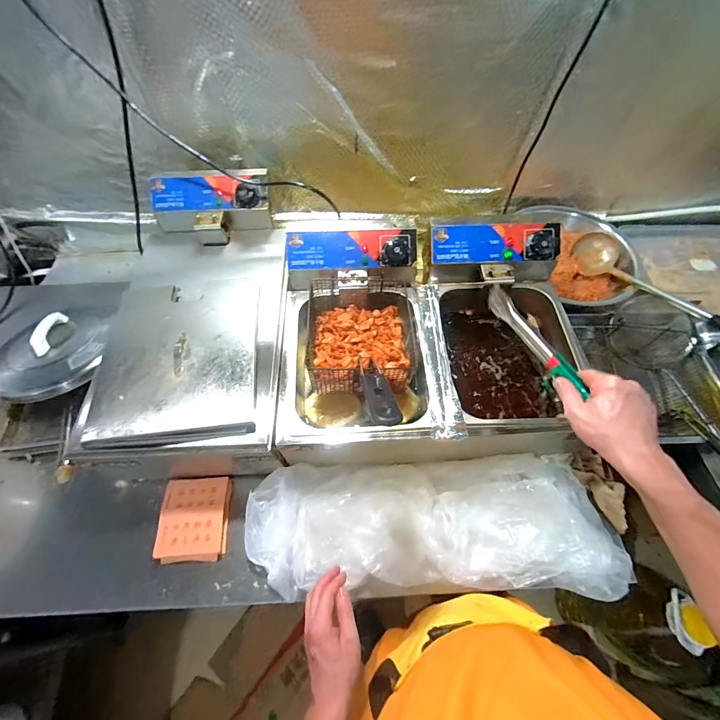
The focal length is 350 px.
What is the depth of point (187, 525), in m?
0.68
